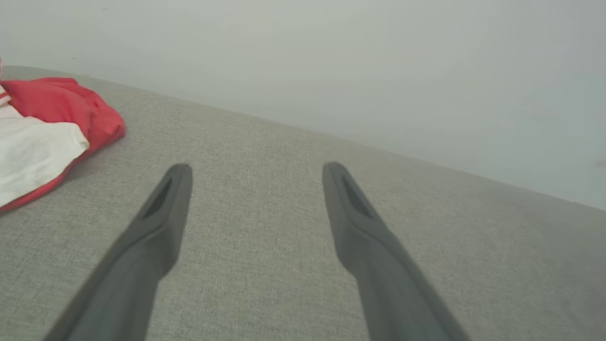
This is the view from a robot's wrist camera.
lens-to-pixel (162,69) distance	60.6 cm.
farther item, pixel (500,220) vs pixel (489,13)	Pixel (489,13).
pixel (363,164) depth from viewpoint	43.0 cm.
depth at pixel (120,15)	54.6 cm.
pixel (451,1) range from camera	55.7 cm.
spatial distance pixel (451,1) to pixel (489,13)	7.3 cm.
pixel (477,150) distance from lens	73.1 cm.
